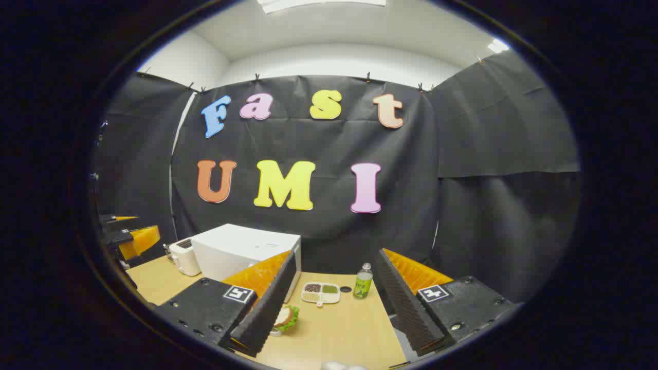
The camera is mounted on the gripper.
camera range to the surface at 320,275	77.0 centimeters
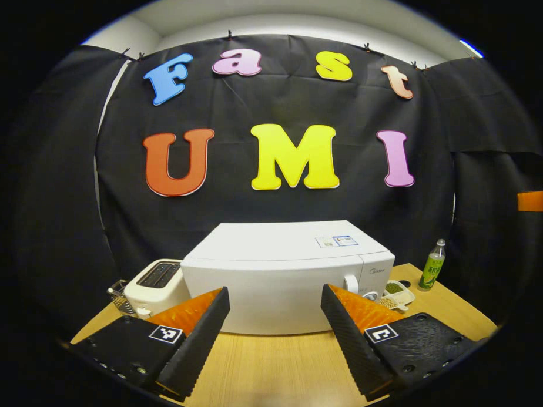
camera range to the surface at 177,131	61.3 centimeters
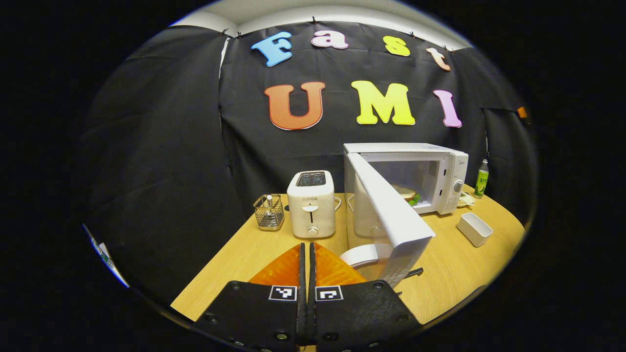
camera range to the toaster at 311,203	34.8 centimeters
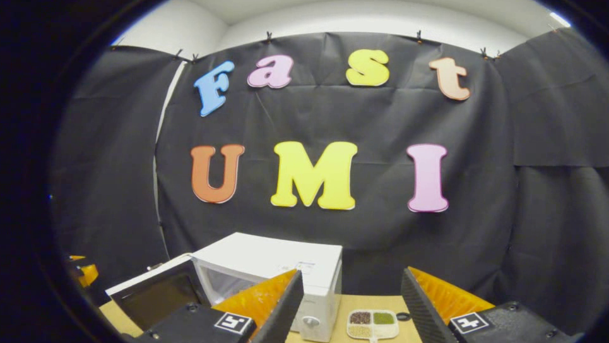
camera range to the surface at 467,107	64.5 centimeters
